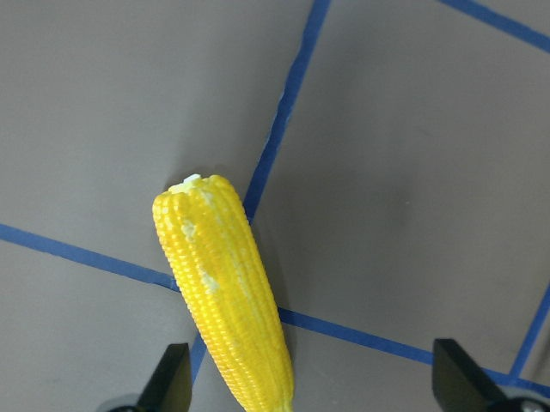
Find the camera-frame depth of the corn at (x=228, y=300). ~24.0 centimetres
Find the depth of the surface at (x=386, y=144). ~27.1 centimetres
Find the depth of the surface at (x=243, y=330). ~24.5 centimetres
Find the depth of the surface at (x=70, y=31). ~23.3 centimetres
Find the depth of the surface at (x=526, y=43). ~27.1 centimetres
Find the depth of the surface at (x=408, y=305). ~29.5 centimetres
